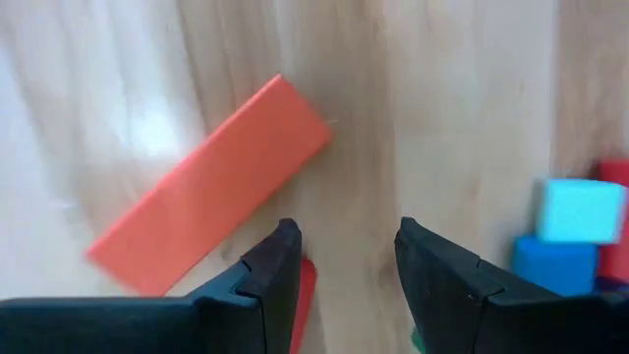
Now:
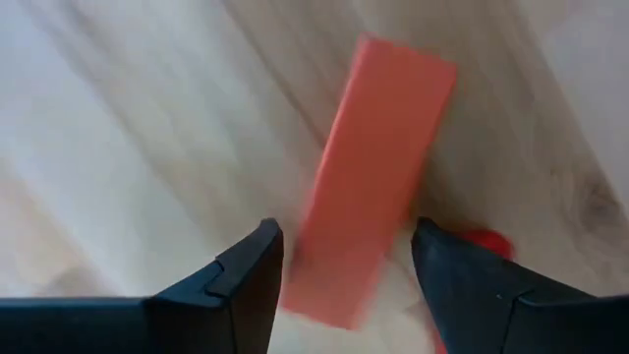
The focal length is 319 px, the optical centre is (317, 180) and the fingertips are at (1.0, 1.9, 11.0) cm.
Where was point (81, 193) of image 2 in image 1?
out of view
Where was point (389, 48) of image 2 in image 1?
[291, 89]
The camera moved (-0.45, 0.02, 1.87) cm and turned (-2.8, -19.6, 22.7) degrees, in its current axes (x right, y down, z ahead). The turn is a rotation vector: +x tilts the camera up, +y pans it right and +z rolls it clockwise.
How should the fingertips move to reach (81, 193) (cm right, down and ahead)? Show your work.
Same point in image 1: out of view, so can't triangulate
Depth ~ 11.5 cm
Right of the camera = (x - centre x) * depth / focal length = (81 - 317) * 11.5 / 319 = -8.5 cm
Down from the camera = (y - centre y) * depth / focal length = (193 - 180) * 11.5 / 319 = 0.5 cm
From the fingertips = (right, down, depth) - fingertips = (-8.5, 0.5, 11.5) - (1.0, 1.9, 11.0) = (-9.5, -1.4, 0.5) cm
Between the fingers? no
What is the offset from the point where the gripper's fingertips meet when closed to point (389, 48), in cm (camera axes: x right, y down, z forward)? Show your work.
Same point in image 1: (291, 89)
Lens distortion: small
Without the rotation = (291, 89) rotated by (2.8, 19.6, -22.7) degrees = (362, 67)
Disparity in x = 362 - 389 = -27 px
Pixels from centre = 362 - 317 = 45 px
Depth = (focal length * move right - pixels from centre * move ahead) / disparity = (319 * (-0.45) - 45 * 1.87) / (-27) = (-143.55 - 84.15) / (-27) = -227.7 / (-27) = 8.4 cm
Right of the camera = (x - centre x) * depth / focal length = (389 - 317) * 8.4 / 319 = 1.9 cm
Down from the camera = (y - centre y) * depth / focal length = (48 - 180) * 8.4 / 319 = -3.5 cm
From the fingertips = (right, down, depth) - fingertips = (1.9, -3.5, 8.4) - (1.0, 1.9, 11.0) = (0.9, -5.4, -2.6) cm
Between the fingers? no
